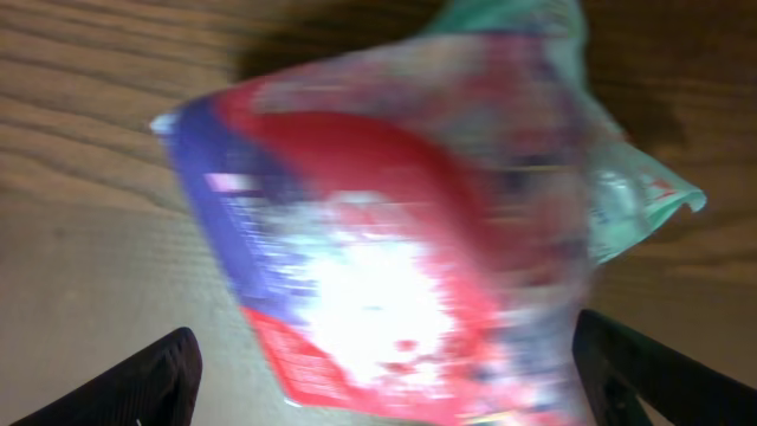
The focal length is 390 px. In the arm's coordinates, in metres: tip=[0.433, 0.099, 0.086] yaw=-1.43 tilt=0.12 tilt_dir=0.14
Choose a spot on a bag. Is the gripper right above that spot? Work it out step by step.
Bag: at (402, 225)
Going straight down, the gripper lands at: (376, 226)
Gap right in the image: about 0.007 m
Gap up in the image: about 0.028 m
Image right, in the arm's axes = (cos(yaw), sin(yaw)) = (cos(-1.43), sin(-1.43)) = (0.140, -0.990)
Image up, in the arm's axes = (-sin(yaw), cos(yaw)) = (0.990, 0.140)
Move = gap right * image right + gap up * image up = 0.007 * (0.140, -0.990) + 0.028 * (0.990, 0.140) = (0.029, -0.003) m
Goal = tip + move = (0.433, 0.099) + (0.029, -0.003) = (0.462, 0.096) m
Distance to move = sqrt(0.029^2 + (-0.003)^2) = 0.029 m
Lined up (within 0.02 m)? 0.029 >= 0.02, so no
